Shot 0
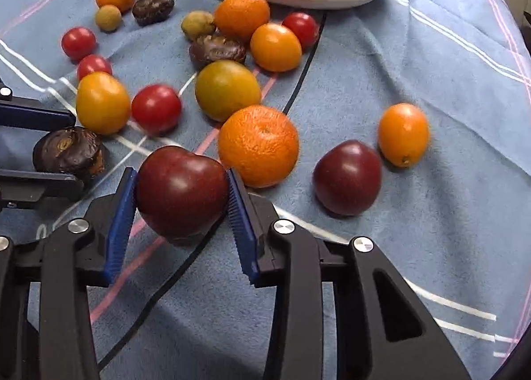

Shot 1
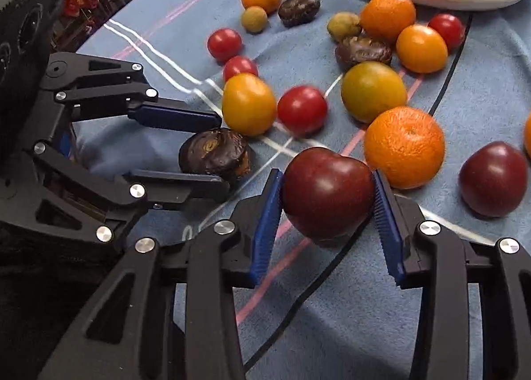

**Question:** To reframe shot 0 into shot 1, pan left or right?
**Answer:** left

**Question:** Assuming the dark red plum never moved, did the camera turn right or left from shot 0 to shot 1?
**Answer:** left

